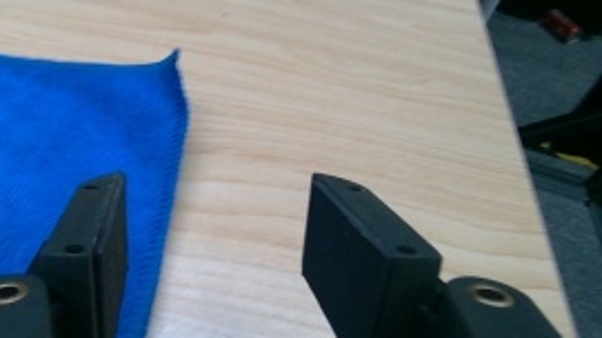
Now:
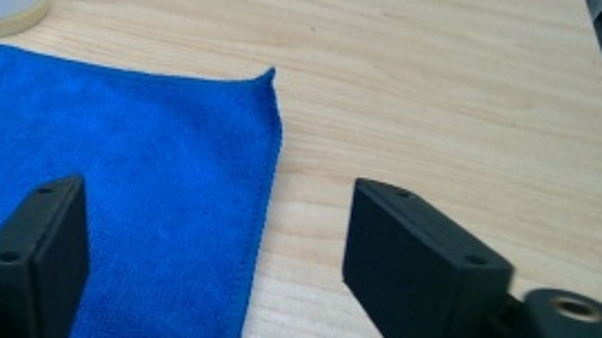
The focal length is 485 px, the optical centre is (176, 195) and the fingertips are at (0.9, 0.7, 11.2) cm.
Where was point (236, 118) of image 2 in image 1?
[145, 102]
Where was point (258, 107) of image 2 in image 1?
[166, 90]
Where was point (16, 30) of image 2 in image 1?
out of view
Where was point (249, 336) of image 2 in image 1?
[161, 314]
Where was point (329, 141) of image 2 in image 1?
[239, 120]
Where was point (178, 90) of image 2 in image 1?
[88, 76]
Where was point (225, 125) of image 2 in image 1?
[134, 109]
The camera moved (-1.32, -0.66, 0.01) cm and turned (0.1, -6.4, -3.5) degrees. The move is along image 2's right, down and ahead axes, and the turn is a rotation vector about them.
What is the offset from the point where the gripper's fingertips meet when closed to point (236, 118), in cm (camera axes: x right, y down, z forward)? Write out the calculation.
Match in image 1: (145, 102)
Lens distortion: small
Without the rotation = (145, 102) rotated by (-0.1, 6.4, 3.5) degrees = (205, 103)
Shift in x = 205 - 236 = -31 px
Pixels from centre = 205 - 176 = 29 px
Depth = (focal length * move right - pixels from centre * move ahead) / shift = (485 * (-1.32) - 29 * 0.01) / (-31) = (-640.2 - 0.29) / (-31) = -640.49 / (-31) = 20.7 cm
Right of the camera = (x - centre x) * depth / focal length = (236 - 176) * 20.7 / 485 = 2.6 cm
Down from the camera = (y - centre y) * depth / focal length = (118 - 195) * 20.7 / 485 = -3.3 cm
Offset = (right, down, depth) - fingertips = (2.6, -3.3, 20.7) - (0.9, 0.7, 11.2) = (1.7, -4.0, 9.5) cm
Is that point where the fingertips would close? no
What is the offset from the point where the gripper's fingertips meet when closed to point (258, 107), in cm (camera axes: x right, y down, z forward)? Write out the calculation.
Match in image 1: (166, 90)
Lens distortion: small
Without the rotation = (166, 90) rotated by (-0.1, 6.4, 3.5) degrees = (227, 92)
Shift in x = 227 - 258 = -31 px
Pixels from centre = 227 - 176 = 51 px
Depth = (focal length * move right - pixels from centre * move ahead) / shift = (485 * (-1.32) - 51 * 0.01) / (-31) = (-640.2 - 0.51) / (-31) = -640.71 / (-31) = 20.7 cm
Right of the camera = (x - centre x) * depth / focal length = (258 - 176) * 20.7 / 485 = 3.5 cm
Down from the camera = (y - centre y) * depth / focal length = (107 - 195) * 20.7 / 485 = -3.8 cm
Offset = (right, down, depth) - fingertips = (3.5, -3.8, 20.7) - (0.9, 0.7, 11.2) = (2.6, -4.5, 9.5) cm
Is that point where the fingertips would close? no
